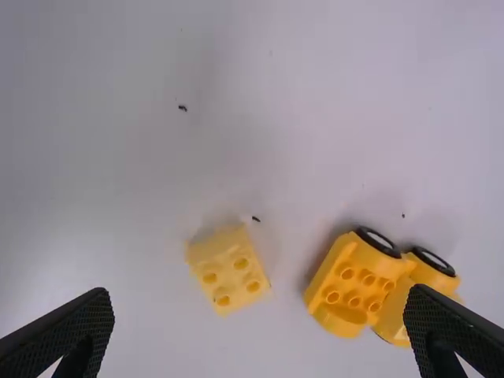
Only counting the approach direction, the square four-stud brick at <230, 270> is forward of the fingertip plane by 4.6 cm.
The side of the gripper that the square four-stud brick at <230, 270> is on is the left.
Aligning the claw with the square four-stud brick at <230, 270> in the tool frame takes 1.4 cm to the left and 2.6 cm down.
